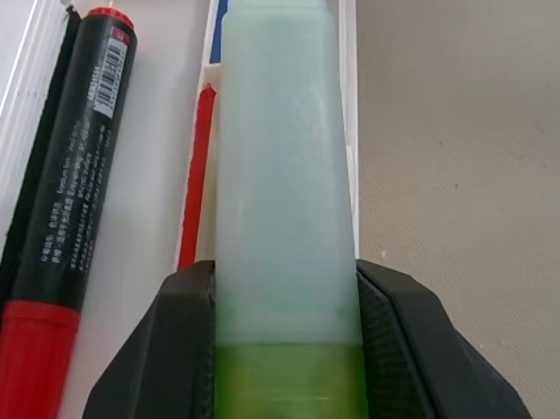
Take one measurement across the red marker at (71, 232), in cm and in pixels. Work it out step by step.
Actual size ≈ 1.7 cm
Edge pixels: (29, 223), (97, 239)
Size in the image = √((97 - 29)² + (239 - 223)²) = 70 px
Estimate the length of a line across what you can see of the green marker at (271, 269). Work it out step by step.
Actual size ≈ 2.5 cm
Edge pixels: (217, 269), (355, 269)
Size in the image = 355 - 217 = 138 px
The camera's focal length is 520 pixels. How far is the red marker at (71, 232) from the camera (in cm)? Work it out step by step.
Distance = focal length · actual size / size in the image = 520 · 1.7 / 70 = 12.6 cm
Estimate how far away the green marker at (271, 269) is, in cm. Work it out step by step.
Distance = focal length · actual size / size in the image = 520 · 2.5 / 138 = 9.4 cm
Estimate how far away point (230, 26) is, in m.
0.12
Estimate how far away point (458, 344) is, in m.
0.07
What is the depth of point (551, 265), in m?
0.13
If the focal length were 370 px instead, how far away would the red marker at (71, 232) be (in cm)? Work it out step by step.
Distance = focal length · actual size / size in the image = 370 · 1.7 / 70 = 9.0 cm
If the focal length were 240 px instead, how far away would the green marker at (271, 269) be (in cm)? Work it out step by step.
Distance = focal length · actual size / size in the image = 240 · 2.5 / 138 = 4.3 cm
